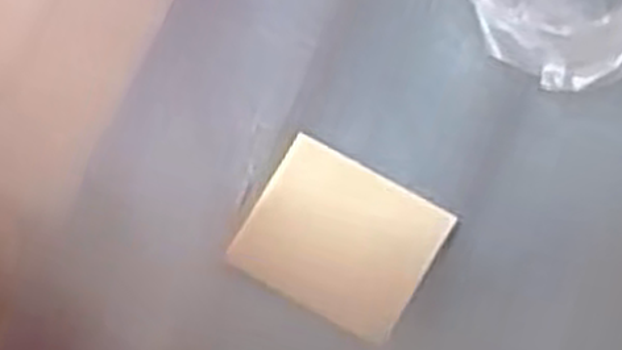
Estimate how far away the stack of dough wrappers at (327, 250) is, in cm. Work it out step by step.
Endpoints: (261, 191), (420, 284)
Physical size ~ 9.3 cm
Size in the image = sqrt((420 - 261)**2 + (284 - 191)**2) = 184 px
Focal length ~ 1060 px
Depth = focal length * physical size / size in the image = 1060 * 9.3 / 184 = 53.6 cm
